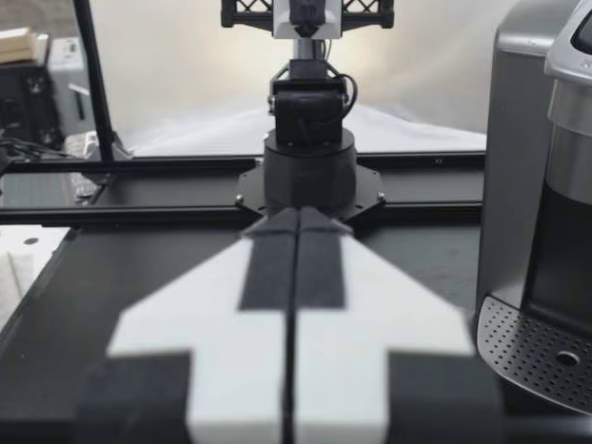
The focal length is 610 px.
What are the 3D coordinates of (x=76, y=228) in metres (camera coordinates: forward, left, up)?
(0.812, 0.295, -0.009)

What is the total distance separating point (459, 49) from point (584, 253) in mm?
608

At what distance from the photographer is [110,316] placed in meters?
0.637

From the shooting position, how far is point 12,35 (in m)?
2.855

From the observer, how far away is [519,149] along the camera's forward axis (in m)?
0.513

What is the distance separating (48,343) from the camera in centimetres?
59.9

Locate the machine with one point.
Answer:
[542, 183]

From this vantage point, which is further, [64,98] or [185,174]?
[64,98]

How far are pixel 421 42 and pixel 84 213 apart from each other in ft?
2.075

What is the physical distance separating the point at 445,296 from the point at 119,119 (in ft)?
2.082

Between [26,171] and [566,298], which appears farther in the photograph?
[26,171]

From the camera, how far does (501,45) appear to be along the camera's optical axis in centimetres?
48.7

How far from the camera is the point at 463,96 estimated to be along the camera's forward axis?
106.6 cm

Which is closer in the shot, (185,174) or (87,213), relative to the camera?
(87,213)

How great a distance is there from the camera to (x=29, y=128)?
300.4cm

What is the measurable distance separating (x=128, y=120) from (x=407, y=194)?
0.489 meters

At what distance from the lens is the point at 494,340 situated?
1.775 feet

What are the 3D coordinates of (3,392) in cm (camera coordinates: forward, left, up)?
(54.1, 26.4, -15.4)
